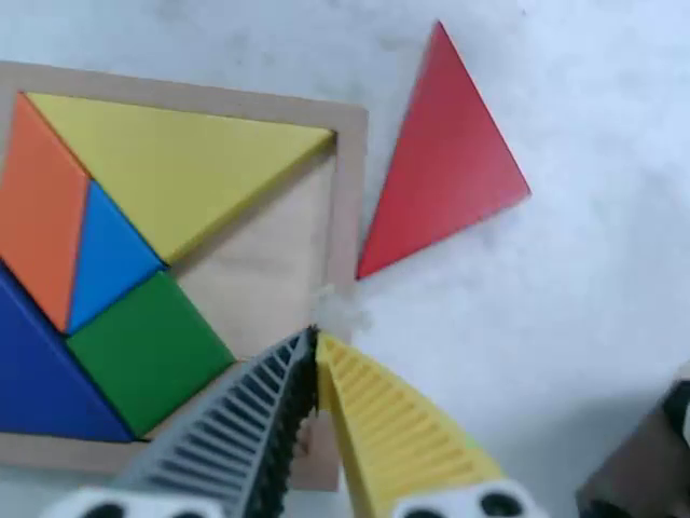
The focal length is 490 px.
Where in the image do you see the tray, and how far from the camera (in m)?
[348, 182], 0.157 m

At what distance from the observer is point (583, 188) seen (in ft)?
0.563

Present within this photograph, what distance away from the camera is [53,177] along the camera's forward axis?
148mm

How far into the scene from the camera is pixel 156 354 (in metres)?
0.143

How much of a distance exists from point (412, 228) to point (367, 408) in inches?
2.98

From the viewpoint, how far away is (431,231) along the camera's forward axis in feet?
0.525

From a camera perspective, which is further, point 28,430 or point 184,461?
point 28,430

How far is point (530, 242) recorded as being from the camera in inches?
6.57

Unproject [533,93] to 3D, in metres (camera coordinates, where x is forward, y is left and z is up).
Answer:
(0.175, -0.067, 0.060)

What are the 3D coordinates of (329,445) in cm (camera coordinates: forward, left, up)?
(14.2, 0.5, -5.4)

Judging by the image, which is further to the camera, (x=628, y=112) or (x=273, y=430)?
(x=628, y=112)

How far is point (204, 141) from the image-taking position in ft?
0.504

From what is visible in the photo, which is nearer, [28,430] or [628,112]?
[28,430]

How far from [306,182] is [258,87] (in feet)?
0.125

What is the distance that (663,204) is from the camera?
173mm

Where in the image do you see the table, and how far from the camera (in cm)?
(560, 323), 16.3 cm

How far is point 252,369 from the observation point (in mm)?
107

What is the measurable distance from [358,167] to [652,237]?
0.349 feet
